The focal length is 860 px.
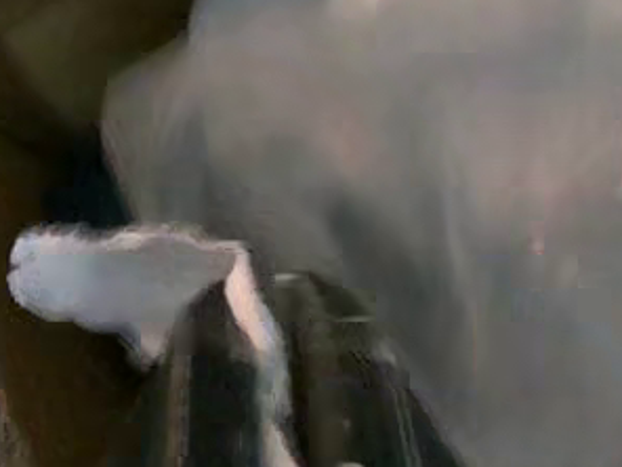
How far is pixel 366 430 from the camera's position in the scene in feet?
0.242

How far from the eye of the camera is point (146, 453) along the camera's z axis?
0.070 meters

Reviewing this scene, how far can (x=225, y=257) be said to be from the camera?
9.8 centimetres

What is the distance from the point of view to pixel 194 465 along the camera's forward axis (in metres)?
0.069

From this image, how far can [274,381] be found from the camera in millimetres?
79

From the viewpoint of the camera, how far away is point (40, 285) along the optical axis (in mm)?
115

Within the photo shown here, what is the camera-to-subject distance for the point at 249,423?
0.244 ft

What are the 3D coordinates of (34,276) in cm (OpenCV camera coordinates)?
(-3.9, 0.6, 11.6)

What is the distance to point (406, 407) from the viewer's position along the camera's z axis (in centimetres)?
8.0

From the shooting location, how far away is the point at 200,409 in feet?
0.243

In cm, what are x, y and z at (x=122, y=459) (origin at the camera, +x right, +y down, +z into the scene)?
(-1.6, 1.9, 7.0)
